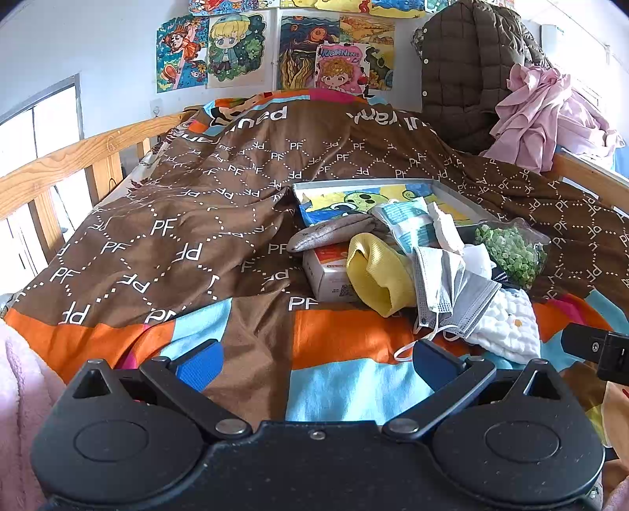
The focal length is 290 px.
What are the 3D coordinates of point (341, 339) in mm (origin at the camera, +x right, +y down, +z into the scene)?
(21, 63, 268)

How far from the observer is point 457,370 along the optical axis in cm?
9.5

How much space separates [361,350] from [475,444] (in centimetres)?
21.0

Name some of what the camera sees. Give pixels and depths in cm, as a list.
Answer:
- grey pouch [330,235]: 33.7 cm
- small white box [326,275]: 31.4 cm
- bed [165,235]: 33.0 cm

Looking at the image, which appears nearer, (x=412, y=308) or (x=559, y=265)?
(x=412, y=308)

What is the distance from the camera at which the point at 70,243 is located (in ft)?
0.931

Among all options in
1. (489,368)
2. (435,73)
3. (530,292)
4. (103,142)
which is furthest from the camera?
(435,73)

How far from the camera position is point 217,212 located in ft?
1.298

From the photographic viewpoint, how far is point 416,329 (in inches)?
11.25

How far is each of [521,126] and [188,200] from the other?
2.661 ft

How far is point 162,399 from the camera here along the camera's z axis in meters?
0.070

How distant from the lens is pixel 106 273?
9.77 inches

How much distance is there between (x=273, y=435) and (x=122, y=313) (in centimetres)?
23.0

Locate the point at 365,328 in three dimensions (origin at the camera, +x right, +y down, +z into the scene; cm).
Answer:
(4.6, 5.5, 28.1)

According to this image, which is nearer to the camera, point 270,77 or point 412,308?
point 412,308

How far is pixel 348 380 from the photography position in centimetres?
22.0

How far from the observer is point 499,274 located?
1.123ft

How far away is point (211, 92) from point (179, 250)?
1129mm
